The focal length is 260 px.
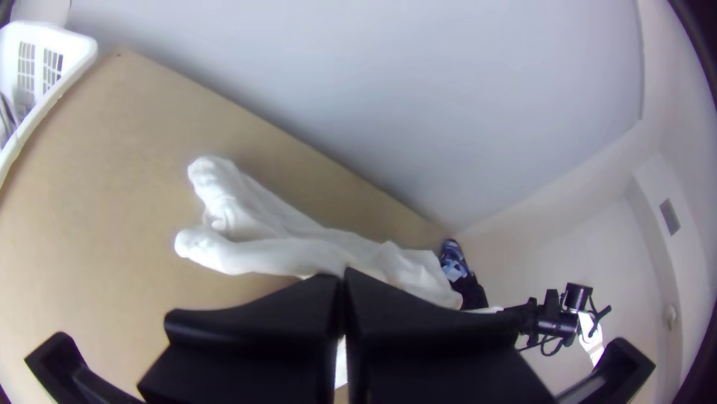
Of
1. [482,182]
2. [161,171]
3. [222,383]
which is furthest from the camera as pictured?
[482,182]

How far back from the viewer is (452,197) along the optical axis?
0.98 meters

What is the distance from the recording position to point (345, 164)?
31.62 inches

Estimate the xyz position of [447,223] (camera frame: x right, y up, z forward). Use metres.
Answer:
(0.506, -0.077, 1.152)

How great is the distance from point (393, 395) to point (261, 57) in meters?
0.63

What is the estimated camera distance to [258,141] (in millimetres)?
422

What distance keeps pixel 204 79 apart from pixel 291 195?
413mm

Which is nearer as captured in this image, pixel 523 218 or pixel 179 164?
pixel 179 164

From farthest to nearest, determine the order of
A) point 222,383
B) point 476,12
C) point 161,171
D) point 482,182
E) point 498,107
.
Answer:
1. point 482,182
2. point 498,107
3. point 476,12
4. point 161,171
5. point 222,383

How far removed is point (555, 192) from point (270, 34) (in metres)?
1.37

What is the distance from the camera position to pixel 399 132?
70.5 cm

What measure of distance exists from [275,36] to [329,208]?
0.40m

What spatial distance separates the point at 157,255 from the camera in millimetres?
226

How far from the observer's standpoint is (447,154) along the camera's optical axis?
77.8 centimetres

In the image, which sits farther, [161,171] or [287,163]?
[287,163]

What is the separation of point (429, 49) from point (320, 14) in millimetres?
258

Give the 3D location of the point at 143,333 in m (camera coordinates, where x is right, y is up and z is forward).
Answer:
(-0.195, -0.125, 0.177)

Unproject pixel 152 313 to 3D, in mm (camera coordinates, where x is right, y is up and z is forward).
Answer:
(-191, -108, 195)

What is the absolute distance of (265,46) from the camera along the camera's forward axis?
481 millimetres

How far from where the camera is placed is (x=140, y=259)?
0.689ft

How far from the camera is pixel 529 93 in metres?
0.56

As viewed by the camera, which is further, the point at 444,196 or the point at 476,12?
the point at 444,196

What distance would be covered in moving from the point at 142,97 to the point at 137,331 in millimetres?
322
